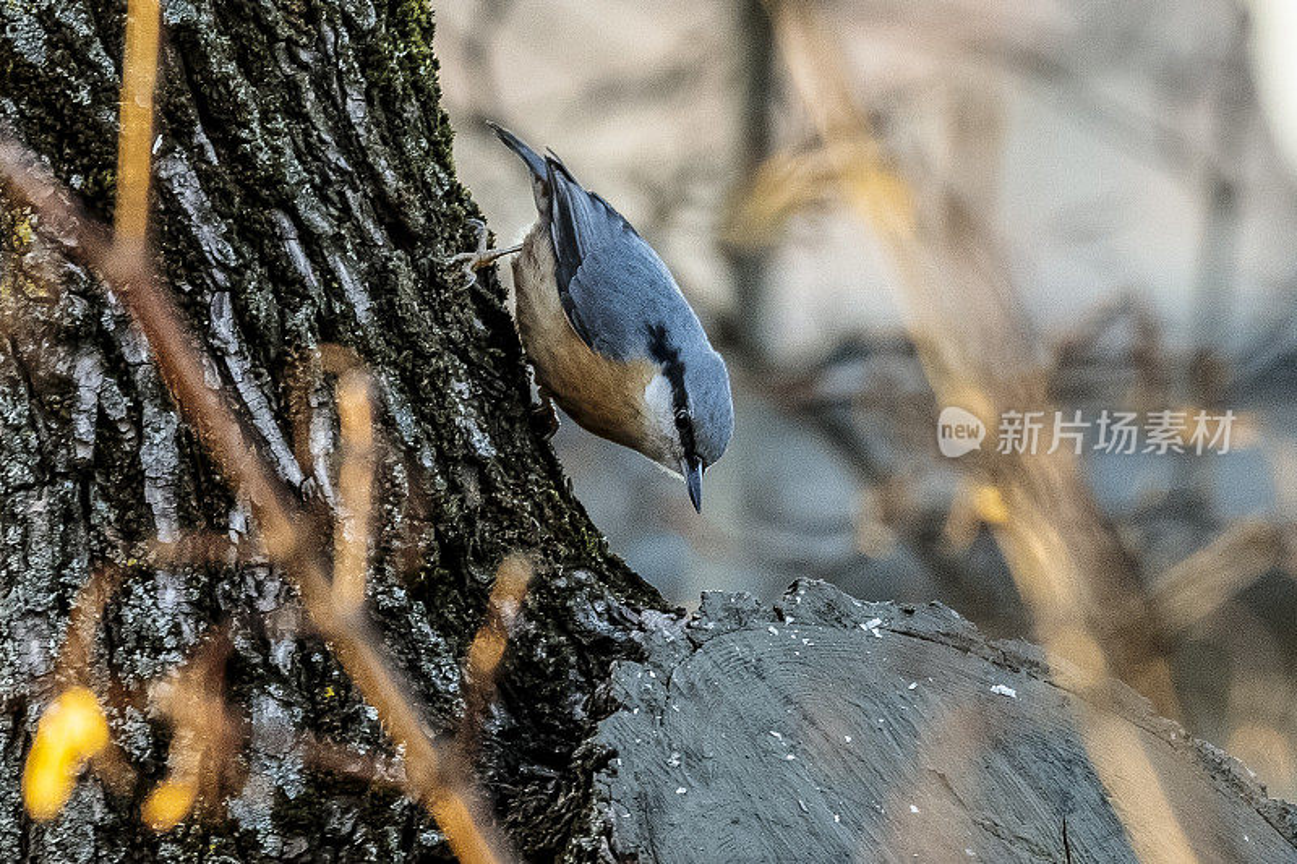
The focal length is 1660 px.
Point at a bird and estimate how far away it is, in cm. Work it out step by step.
Pixel: (615, 328)
Edge pixels: (492, 124), (699, 513)
Size in the image = √((699 − 492)² + (513 − 124)²) = 441 px
Real size ≈ 13.0 cm
Depth = focal length × real size / size in the image = 1660 × 13.0 / 441 = 48.9 cm
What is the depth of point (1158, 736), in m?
0.372
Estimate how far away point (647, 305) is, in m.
0.496
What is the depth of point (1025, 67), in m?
0.700
